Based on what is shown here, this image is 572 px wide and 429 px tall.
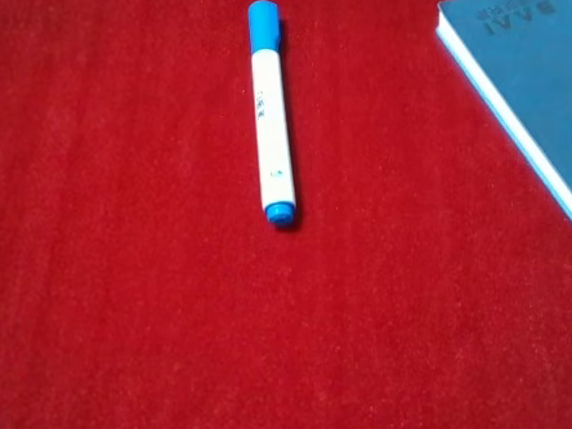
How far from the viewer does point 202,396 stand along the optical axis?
0.357m

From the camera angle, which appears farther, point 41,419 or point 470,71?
point 470,71

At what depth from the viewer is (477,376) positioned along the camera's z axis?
350 mm

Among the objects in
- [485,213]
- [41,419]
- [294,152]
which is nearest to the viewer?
[41,419]

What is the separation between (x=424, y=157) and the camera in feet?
1.339

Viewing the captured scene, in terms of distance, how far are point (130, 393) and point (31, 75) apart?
207mm

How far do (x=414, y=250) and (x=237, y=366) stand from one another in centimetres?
10.2

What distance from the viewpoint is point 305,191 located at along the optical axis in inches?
15.93

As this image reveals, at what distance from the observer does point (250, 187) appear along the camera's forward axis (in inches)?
16.10

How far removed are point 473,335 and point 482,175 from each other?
0.282 feet

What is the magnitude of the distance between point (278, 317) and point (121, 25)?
0.706ft

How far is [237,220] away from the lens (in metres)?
0.400

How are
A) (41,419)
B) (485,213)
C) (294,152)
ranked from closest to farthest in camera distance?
(41,419) → (485,213) → (294,152)

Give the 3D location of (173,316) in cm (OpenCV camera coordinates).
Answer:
(-5.4, 4.9, 37.7)

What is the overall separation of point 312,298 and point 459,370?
74 mm

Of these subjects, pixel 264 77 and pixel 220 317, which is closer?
pixel 220 317

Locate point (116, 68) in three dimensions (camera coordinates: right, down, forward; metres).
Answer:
(-0.099, -0.085, 0.457)

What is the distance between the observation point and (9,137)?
43.9cm

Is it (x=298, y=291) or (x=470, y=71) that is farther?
(x=470, y=71)

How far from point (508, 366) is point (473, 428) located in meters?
0.032

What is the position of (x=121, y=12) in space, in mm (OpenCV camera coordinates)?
(-101, -124, 479)

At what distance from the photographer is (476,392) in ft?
1.139

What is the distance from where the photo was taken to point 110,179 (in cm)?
41.9
